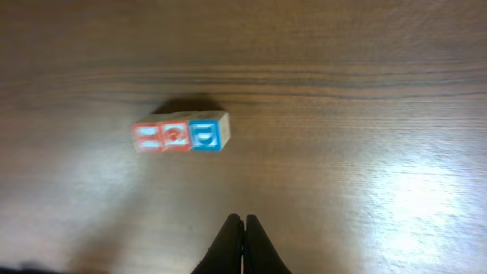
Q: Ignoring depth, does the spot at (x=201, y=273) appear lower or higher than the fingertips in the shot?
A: lower
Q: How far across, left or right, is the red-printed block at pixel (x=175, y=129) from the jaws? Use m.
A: left 0.06 metres
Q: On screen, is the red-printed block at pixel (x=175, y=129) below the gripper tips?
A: no
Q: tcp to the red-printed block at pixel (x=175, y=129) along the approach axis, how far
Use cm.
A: about 13 centimetres
